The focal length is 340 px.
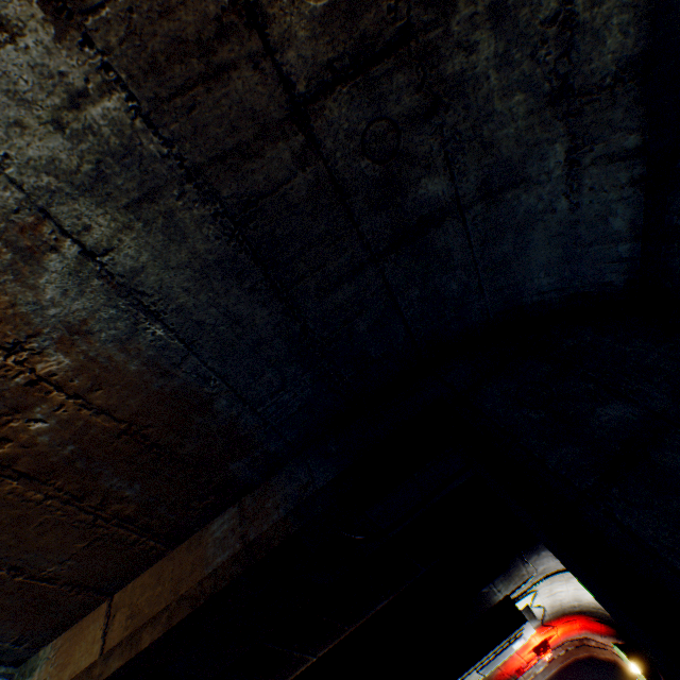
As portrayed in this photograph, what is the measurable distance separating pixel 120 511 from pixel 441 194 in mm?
1584

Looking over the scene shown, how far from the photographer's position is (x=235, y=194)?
94 centimetres

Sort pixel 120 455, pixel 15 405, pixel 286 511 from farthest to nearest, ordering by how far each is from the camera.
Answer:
1. pixel 286 511
2. pixel 120 455
3. pixel 15 405

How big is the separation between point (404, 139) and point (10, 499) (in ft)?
5.38

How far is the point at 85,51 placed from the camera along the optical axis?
714 millimetres

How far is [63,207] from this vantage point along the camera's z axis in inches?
31.9

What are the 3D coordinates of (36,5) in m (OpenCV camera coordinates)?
(-0.59, -0.65, 0.66)

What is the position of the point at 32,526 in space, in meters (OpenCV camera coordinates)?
(-1.03, 0.63, 1.14)

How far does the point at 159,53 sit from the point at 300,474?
4.52 feet

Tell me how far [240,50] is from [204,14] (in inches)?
3.6

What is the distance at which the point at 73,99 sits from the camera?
2.42ft

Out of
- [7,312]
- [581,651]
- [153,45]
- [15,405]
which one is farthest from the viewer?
[581,651]

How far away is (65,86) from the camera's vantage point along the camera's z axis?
0.73 metres

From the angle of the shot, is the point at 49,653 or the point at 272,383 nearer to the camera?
the point at 272,383

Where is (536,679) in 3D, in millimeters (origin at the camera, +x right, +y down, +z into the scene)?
(4022, 6966, 6977)

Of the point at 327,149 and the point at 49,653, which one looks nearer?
the point at 327,149

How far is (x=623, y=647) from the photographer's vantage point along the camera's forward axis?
338cm

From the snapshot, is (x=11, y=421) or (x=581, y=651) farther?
(x=581, y=651)

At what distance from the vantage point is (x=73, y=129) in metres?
0.76

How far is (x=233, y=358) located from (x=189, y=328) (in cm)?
17

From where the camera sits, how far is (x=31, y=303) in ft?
2.85

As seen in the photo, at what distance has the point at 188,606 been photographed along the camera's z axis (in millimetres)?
1194

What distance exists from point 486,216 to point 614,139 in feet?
1.17
